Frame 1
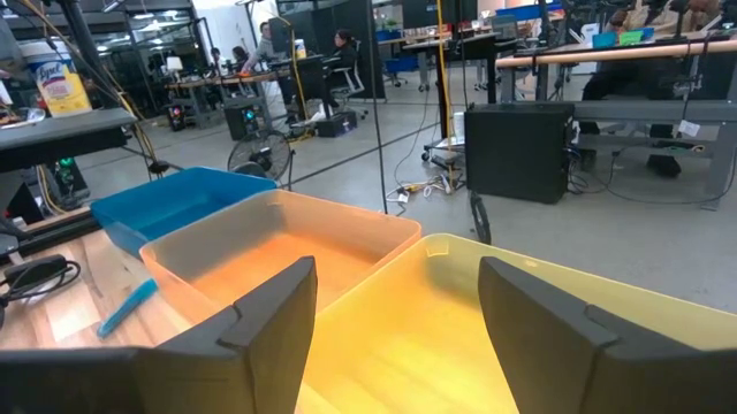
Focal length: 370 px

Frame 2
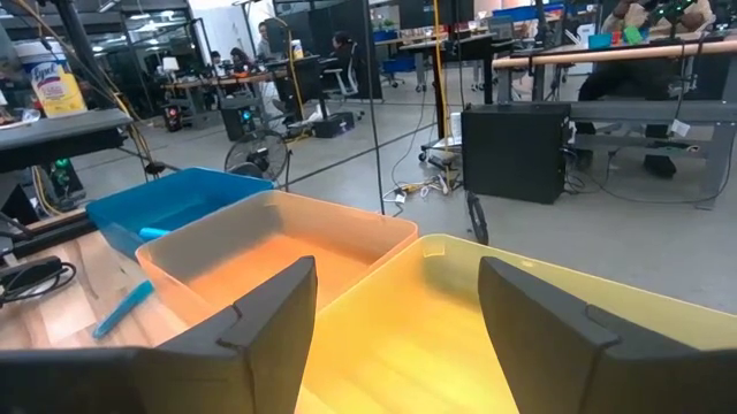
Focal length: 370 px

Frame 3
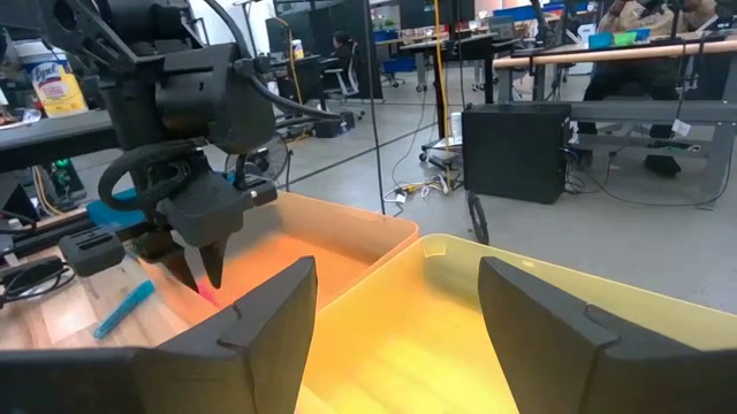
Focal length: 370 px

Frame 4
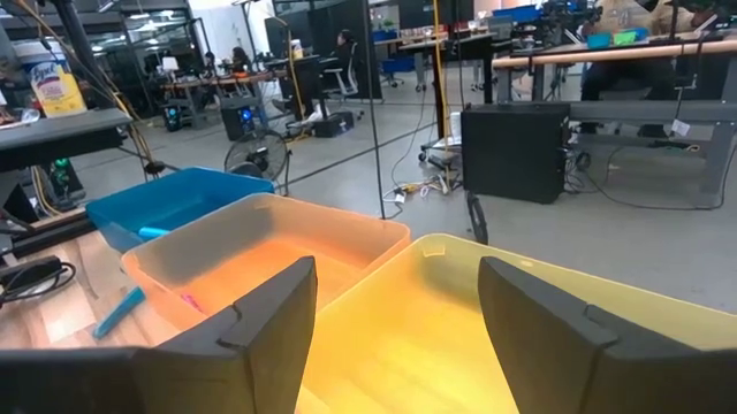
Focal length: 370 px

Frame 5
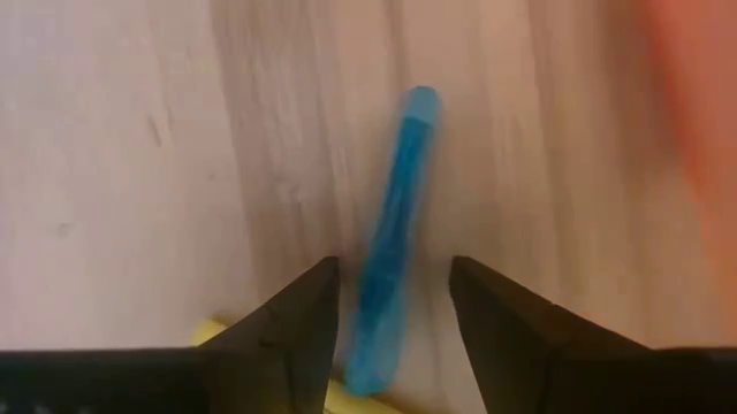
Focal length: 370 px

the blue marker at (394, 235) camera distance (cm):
10.8
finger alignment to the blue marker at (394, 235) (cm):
left 0.2, up 1.1
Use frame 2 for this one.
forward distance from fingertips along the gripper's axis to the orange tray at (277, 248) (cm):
34.5
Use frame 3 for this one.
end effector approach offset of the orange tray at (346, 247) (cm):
29.3
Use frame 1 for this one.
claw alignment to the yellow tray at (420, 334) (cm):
right 3.7, down 15.6
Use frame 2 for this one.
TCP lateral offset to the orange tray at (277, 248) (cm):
left 12.6
